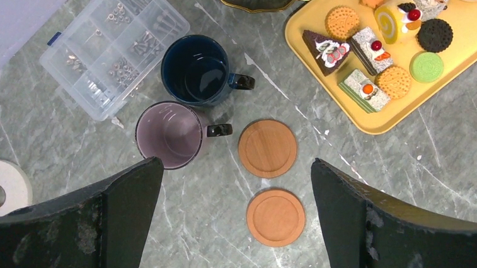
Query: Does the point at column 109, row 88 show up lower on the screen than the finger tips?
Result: No.
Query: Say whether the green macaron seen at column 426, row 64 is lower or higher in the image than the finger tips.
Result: The green macaron seen at column 426, row 64 is higher in the image.
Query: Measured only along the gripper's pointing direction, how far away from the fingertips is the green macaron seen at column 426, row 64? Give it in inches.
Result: The green macaron seen at column 426, row 64: 9.7 inches.
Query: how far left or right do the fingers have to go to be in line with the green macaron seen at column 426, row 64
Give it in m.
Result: That's 0.268 meters to the right.
